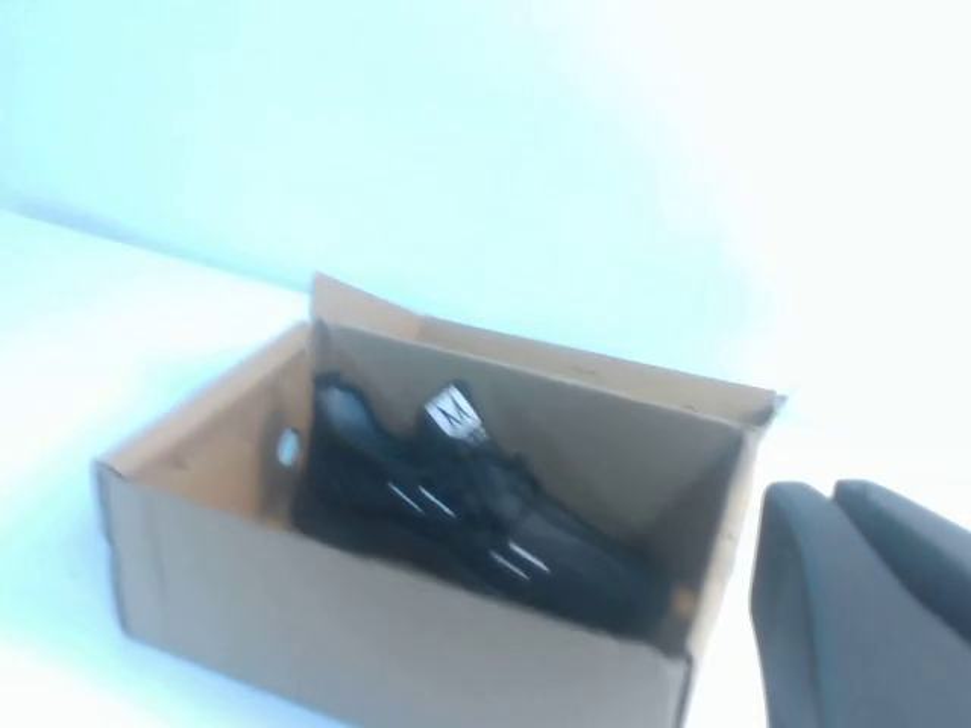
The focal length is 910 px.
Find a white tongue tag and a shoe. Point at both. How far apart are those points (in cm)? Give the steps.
White tongue tag: pixel (449, 410), depth ≈ 57.6 cm
Shoe: pixel (436, 501), depth ≈ 56.7 cm
Difference in the image plane ≈ 5.7 cm
Depth difference = 57.6 - 56.7 = 0.9 cm
Straight-line distance = √(difference in the image plane² + depth difference²) = √(5.7² + 0.9²) = 5.8 cm
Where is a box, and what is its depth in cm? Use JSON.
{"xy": [375, 643], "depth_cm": 45.3}
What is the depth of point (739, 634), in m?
0.572
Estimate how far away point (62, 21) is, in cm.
98.9
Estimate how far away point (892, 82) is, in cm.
66.7
